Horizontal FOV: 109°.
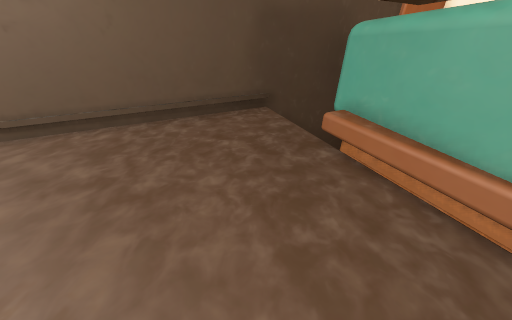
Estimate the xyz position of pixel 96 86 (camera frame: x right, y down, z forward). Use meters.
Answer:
(-0.480, -0.221, 0.551)

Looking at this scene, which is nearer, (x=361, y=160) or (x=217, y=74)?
(x=361, y=160)

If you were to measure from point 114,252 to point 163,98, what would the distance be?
53.5 cm

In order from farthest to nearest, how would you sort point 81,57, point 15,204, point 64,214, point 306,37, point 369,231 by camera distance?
point 306,37
point 81,57
point 15,204
point 64,214
point 369,231

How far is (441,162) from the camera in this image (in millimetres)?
268

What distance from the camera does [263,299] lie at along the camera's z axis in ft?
0.628

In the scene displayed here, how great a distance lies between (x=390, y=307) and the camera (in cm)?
18.4

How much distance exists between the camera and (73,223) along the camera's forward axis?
0.278 m

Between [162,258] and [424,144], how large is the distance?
435mm

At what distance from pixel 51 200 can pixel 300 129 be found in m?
0.584

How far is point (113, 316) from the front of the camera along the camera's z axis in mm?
181

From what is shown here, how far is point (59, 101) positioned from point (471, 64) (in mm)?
908

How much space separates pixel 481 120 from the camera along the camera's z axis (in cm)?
23.9

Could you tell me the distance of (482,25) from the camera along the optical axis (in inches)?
8.93

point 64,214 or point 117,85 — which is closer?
point 64,214

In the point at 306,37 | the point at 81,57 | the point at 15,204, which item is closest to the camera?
the point at 15,204

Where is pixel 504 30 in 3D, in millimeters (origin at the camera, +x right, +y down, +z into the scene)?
(286, -149, 211)

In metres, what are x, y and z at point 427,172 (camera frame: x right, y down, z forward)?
(0.265, 0.019, 0.284)

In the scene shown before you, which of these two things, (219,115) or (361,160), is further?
(219,115)

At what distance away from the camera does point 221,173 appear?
1.255ft

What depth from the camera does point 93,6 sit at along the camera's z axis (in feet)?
1.552

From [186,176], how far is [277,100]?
572 mm

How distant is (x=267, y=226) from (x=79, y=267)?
0.238 metres
